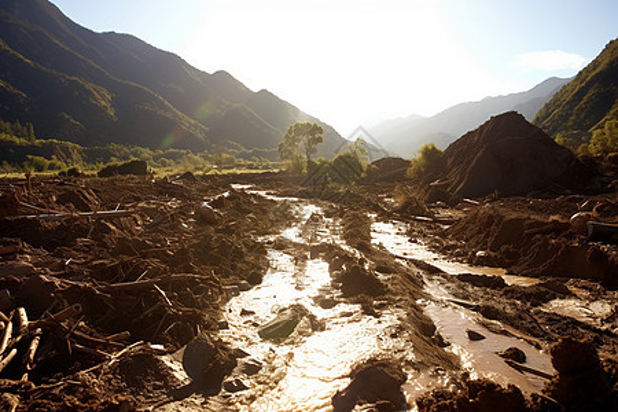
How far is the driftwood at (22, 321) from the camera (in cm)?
447.1
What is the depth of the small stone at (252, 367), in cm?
503.1
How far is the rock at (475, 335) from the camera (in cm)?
606.6
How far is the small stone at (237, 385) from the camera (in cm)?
460.5
